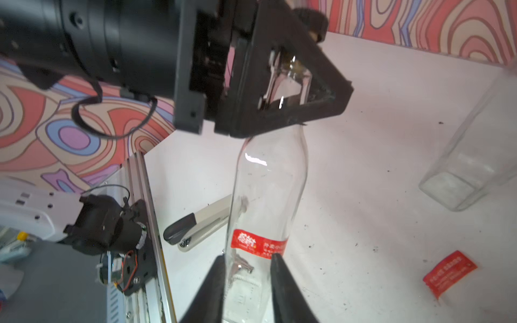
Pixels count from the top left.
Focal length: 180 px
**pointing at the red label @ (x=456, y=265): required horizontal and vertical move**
25 centimetres right, then 12 centimetres down

